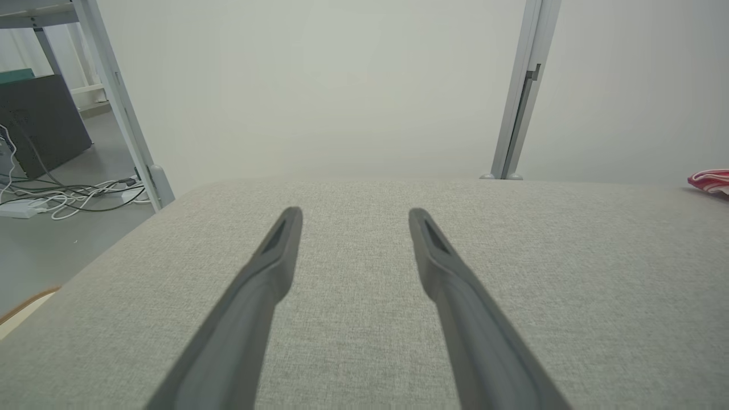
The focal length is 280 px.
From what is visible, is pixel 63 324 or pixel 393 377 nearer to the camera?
pixel 393 377

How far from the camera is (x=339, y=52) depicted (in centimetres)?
63.6

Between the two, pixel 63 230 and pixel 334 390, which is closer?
pixel 334 390

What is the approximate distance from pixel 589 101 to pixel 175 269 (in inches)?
32.77

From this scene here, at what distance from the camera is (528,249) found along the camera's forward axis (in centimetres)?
27.2

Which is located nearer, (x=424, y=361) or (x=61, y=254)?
(x=424, y=361)

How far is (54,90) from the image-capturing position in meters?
1.463

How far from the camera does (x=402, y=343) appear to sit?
7.65 inches

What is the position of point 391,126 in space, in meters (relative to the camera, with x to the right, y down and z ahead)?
(0.069, -0.169, 0.702)

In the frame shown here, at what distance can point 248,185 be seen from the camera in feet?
1.456

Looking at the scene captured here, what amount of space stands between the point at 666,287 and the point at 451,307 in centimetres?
29.0

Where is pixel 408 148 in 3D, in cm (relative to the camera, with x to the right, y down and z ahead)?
(11.5, -11.8, 72.2)

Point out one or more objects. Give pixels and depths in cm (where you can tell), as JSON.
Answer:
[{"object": "dark panel", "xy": [39, 123]}, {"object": "garment", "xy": [708, 181]}, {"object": "metal frame leg", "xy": [122, 108], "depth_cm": 80.5}]

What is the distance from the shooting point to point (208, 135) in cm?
79.0

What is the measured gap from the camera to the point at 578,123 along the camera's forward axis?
64.6 cm

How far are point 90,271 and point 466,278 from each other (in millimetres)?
398

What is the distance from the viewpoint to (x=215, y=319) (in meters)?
0.062

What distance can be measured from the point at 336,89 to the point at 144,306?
579mm
